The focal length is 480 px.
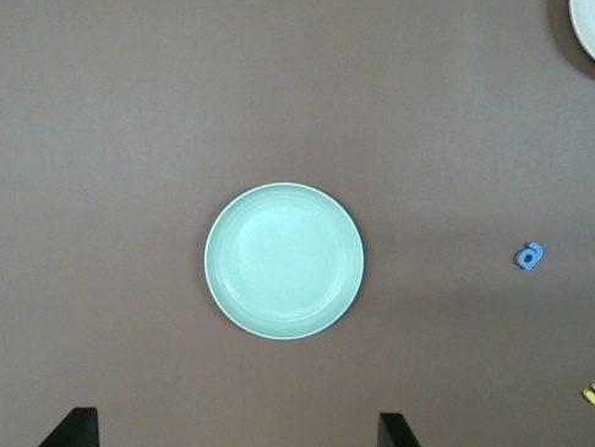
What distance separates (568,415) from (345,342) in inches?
12.82

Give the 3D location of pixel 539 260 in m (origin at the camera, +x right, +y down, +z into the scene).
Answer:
(0.311, 0.048, 0.628)

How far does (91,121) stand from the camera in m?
0.59

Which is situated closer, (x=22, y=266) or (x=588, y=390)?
(x=22, y=266)

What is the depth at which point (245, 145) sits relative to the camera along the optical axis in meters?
0.60

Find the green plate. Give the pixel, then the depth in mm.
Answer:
(284, 261), 613 mm

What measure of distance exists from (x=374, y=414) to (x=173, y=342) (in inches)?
11.51

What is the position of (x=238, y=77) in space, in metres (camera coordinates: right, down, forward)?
(-0.075, -0.180, 0.597)

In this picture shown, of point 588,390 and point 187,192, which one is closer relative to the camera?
point 187,192

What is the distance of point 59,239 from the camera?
1.988ft

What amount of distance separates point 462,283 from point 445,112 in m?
0.22

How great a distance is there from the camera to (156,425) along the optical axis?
63.3cm

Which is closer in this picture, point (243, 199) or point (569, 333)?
point (243, 199)

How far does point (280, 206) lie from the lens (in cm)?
60.5

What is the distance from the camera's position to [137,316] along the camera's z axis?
2.030ft

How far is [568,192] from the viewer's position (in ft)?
2.05

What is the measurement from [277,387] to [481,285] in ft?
0.99

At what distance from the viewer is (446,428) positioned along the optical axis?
64.8 cm
